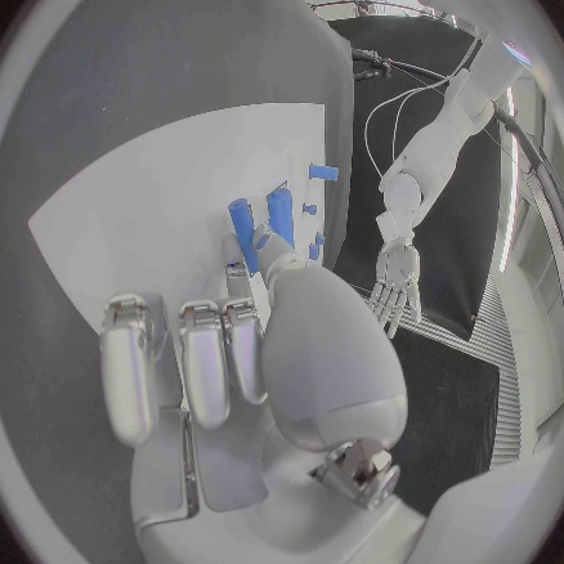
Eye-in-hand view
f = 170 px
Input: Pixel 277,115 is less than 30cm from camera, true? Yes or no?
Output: yes
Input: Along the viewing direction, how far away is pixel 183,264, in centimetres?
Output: 10.9cm
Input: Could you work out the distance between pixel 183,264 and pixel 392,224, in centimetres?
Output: 34.0cm
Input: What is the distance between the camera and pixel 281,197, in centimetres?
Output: 15.6cm
